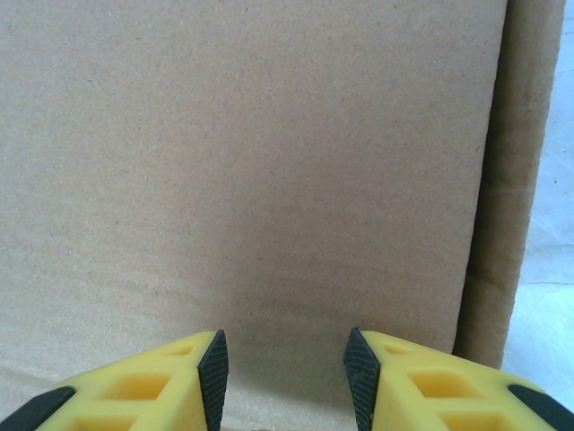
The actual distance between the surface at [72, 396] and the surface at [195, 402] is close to 2 cm.
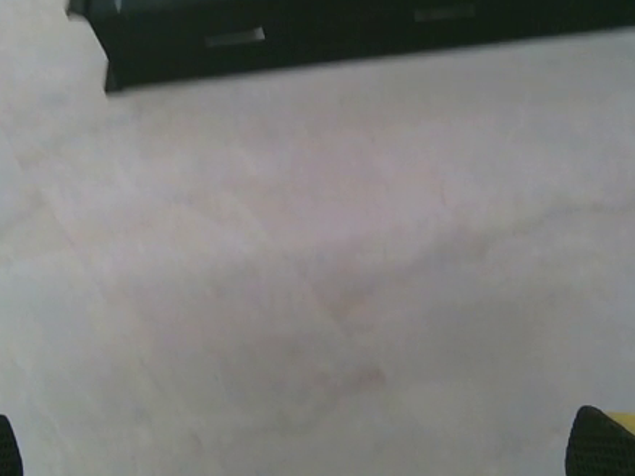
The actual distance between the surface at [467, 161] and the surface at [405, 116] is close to 3 cm.
